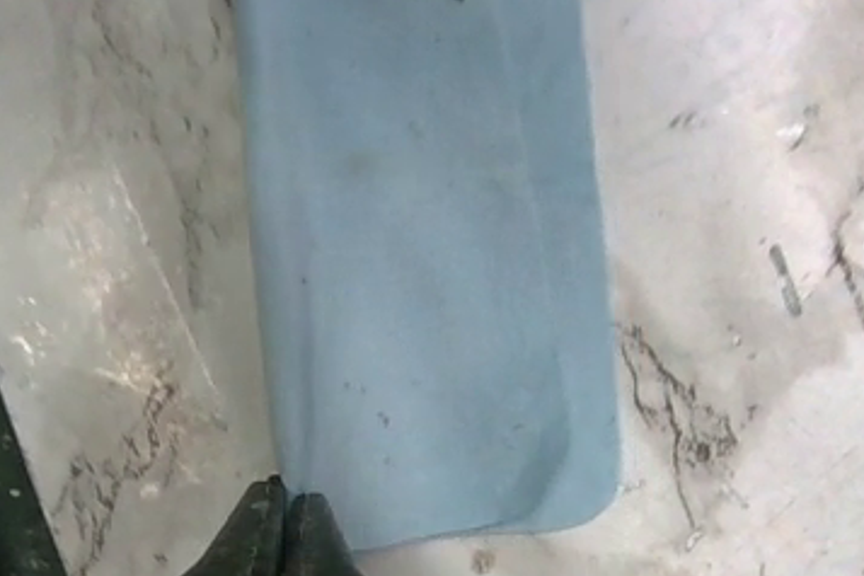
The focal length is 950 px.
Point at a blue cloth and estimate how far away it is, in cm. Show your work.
Location: (424, 192)
Edge pixels: (249, 185), (592, 153)
Size in pixels = √((592 - 249)² + (185 - 153)²) = 344 px
Physical size ≈ 6.1 cm
Distance from the camera = focal length · physical size / size in pixels = 950 · 6.1 / 344 = 16.8 cm
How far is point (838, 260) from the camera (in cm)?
16.2
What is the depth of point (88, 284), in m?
0.174
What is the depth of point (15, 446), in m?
0.176
